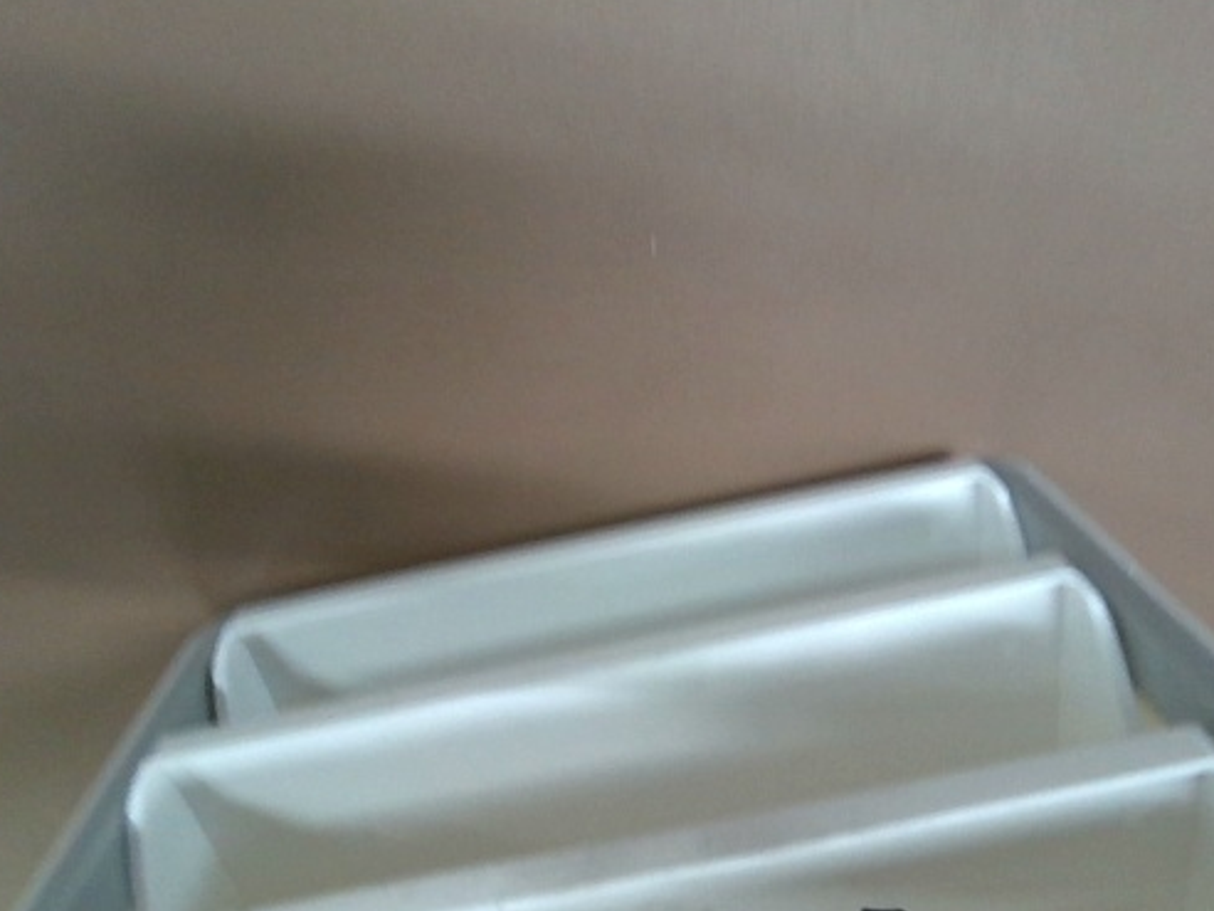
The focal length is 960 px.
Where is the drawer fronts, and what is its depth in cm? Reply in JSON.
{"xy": [635, 707], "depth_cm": 25.3}
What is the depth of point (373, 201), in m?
0.266
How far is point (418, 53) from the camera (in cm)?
24.8
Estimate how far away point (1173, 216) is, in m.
0.283
